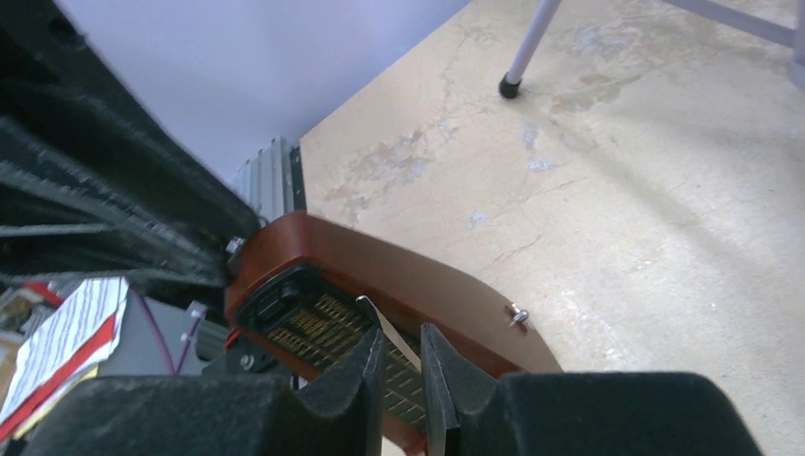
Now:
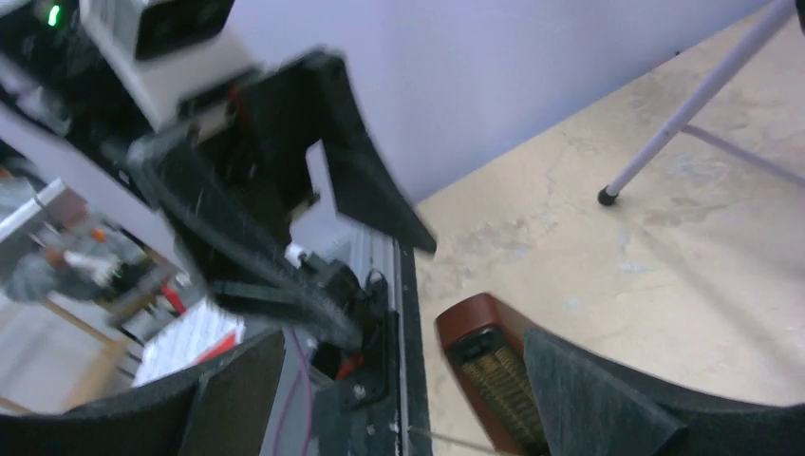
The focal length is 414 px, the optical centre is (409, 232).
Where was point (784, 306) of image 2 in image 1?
[710, 181]
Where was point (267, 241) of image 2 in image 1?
moved
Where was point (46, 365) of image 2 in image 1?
out of view
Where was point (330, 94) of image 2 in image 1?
moved
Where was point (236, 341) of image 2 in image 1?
[115, 326]
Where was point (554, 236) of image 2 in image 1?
[455, 143]
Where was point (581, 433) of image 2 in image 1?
on the gripper
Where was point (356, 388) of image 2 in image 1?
[244, 358]
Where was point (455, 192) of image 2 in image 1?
[346, 113]
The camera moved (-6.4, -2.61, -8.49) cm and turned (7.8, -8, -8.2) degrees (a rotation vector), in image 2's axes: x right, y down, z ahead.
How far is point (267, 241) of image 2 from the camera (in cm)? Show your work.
Same point in image 1: it moved, so can't triangulate
Depth by eye ~ 18.2 cm
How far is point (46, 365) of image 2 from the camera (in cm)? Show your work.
Same point in image 1: out of view, so can't triangulate
Depth by eye ~ 215.8 cm
